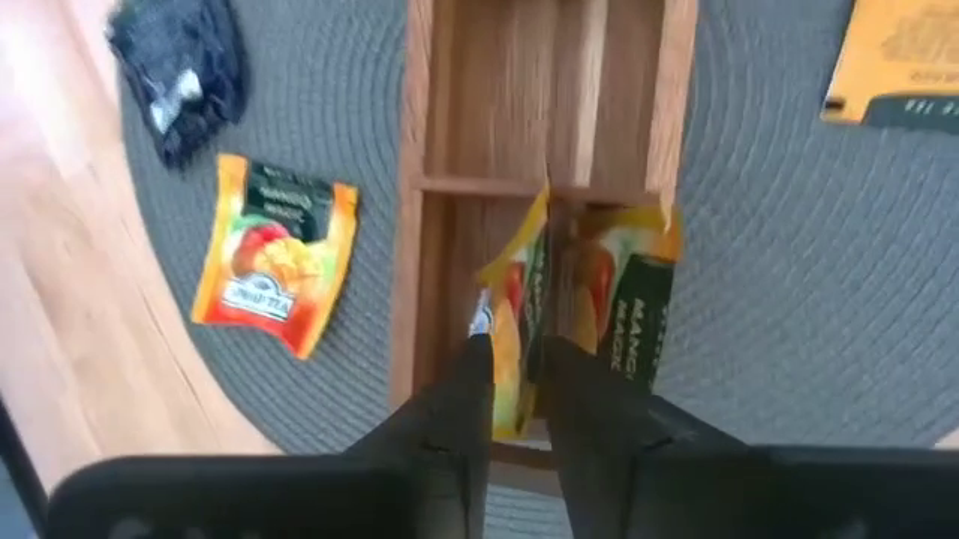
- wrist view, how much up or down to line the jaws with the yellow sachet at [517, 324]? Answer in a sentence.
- Jog 0.8cm up.
